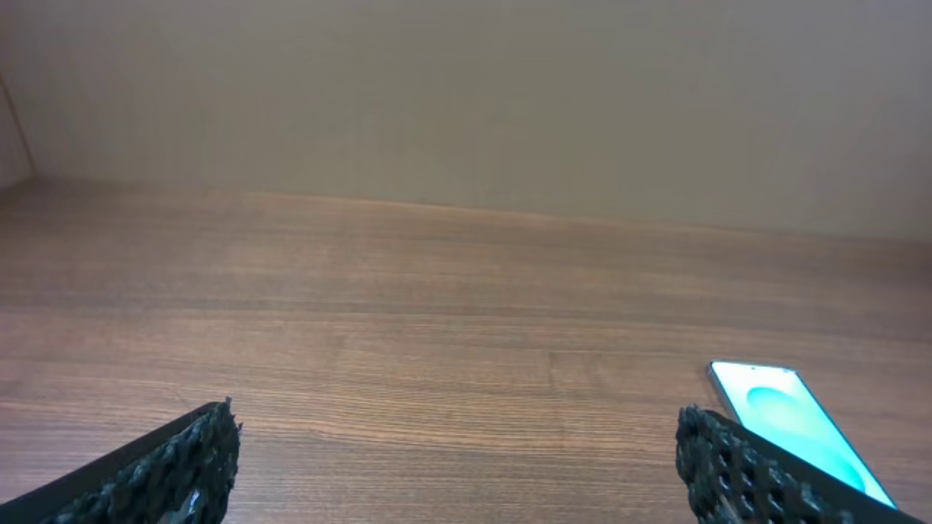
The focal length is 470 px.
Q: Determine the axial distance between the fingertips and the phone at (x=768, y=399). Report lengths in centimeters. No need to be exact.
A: 20
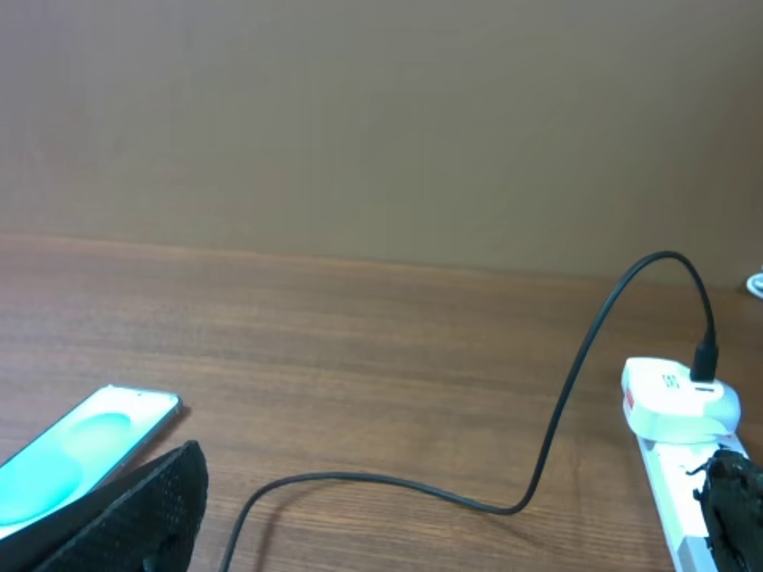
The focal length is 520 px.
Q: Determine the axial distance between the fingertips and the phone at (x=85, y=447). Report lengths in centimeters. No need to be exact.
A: 18
